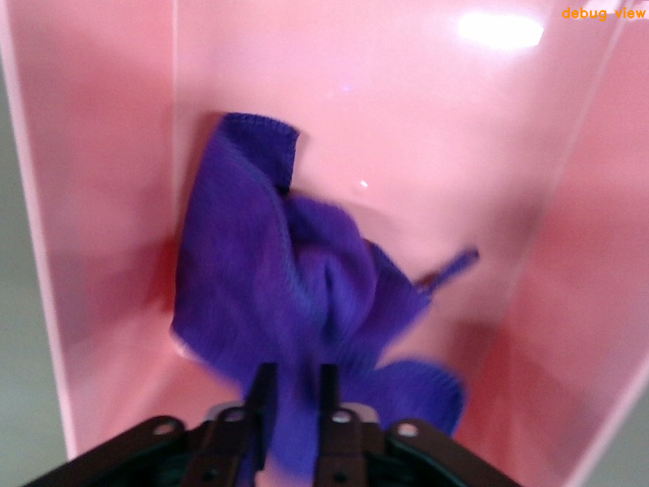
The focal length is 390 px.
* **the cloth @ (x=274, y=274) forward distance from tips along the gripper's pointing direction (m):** 0.02
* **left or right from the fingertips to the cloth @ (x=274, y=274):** left
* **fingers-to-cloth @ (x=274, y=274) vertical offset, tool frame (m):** up by 0.04
